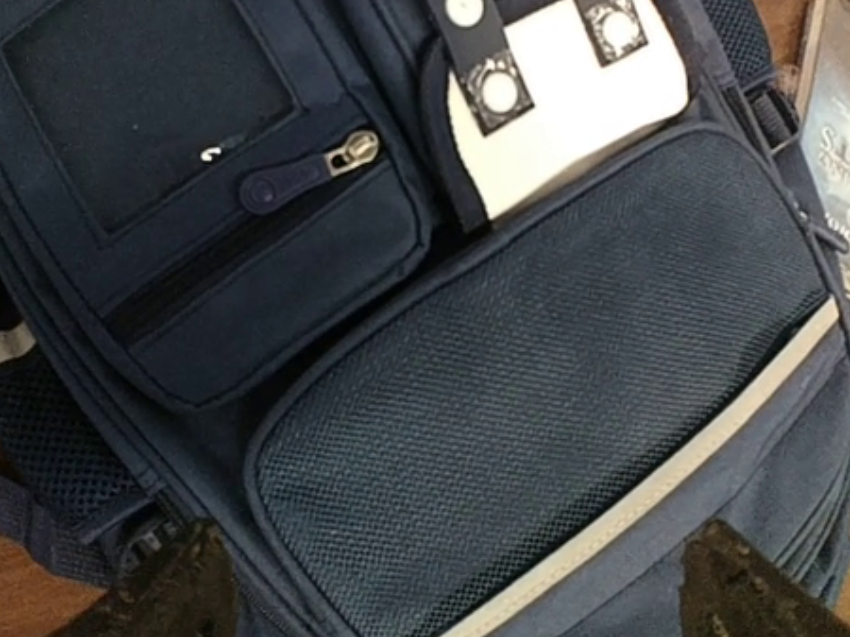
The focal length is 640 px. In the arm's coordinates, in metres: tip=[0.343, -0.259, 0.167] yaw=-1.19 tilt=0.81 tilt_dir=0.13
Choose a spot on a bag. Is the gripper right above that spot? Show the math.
Bag: pixel (261, 284)
Spot straight below the gripper: (376, 512)
Offset right in the picture ≈ -0.039 m
Offset up in the picture ≈ 0.069 m
Picture right, in the arm's axes = (cos(yaw), sin(yaw)) = (cos(-1.19), sin(-1.19)) = (0.372, -0.928)
Picture up, in the arm's axes = (-sin(yaw), cos(yaw)) = (0.928, 0.372)
Move = offset right × picture right + offset up × picture up = -0.039 × (0.372, -0.928) + 0.069 × (0.928, 0.372) = (0.050, 0.062) m
New position = tip + move = (0.343, -0.259) + (0.050, 0.062) = (0.393, -0.197) m
Distance to move = √(0.050² + 0.062²) = 0.080 m
Lined up (within 0.02 m)? 0.080 ≥ 0.02, so no
